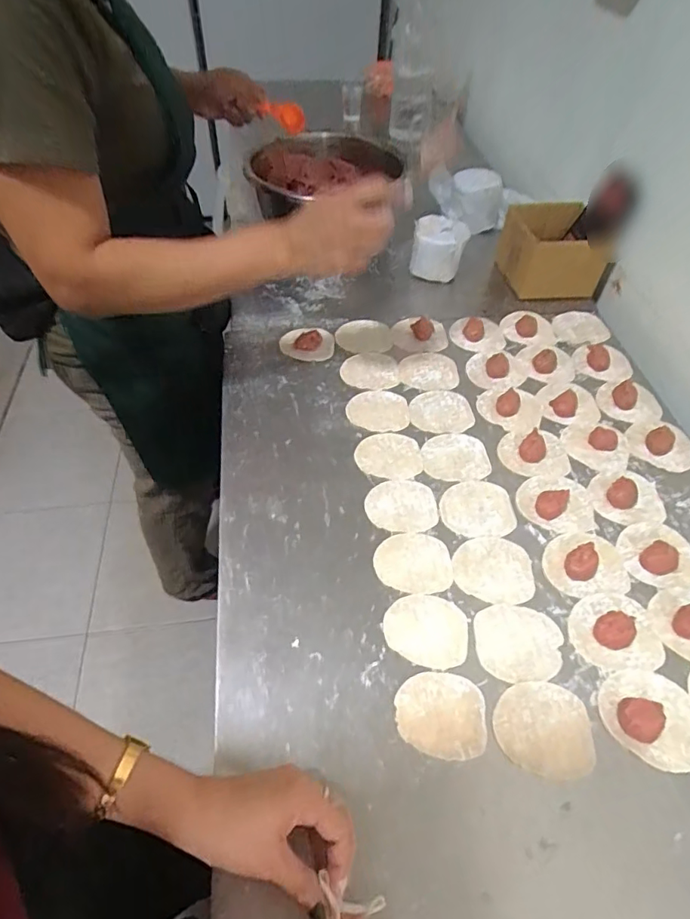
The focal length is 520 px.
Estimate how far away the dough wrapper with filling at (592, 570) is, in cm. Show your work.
Opposite edges: (541, 567), (625, 567)
Actual size: about 8.9 cm
Size in the image = 625 - 541 = 84 px
Distance from the camera = focal length * actual size / size in the image = 520 * 8.9 / 84 = 55.1 cm
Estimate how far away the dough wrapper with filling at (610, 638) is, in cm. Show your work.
Opposite edges: (569, 641), (661, 641)
Actual size: about 8.9 cm
Size in the image = 661 - 569 = 92 px
Distance from the camera = focal length * actual size / size in the image = 520 * 8.9 / 92 = 50.3 cm
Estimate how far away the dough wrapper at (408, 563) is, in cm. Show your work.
Opposite edges: (373, 563), (451, 564)
Actual size: about 8.4 cm
Size in the image = sqrt((451 - 373)^2 + (564 - 563)^2) = 78 px
Distance from the camera = focal length * actual size / size in the image = 520 * 8.4 / 78 = 56.0 cm
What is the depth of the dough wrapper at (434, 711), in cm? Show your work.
Opposite edges: (394, 716), (486, 716)
Actual size: about 8.1 cm
Size in the image = 486 - 394 = 92 px
Distance from the camera = focal length * actual size / size in the image = 520 * 8.1 / 92 = 45.8 cm
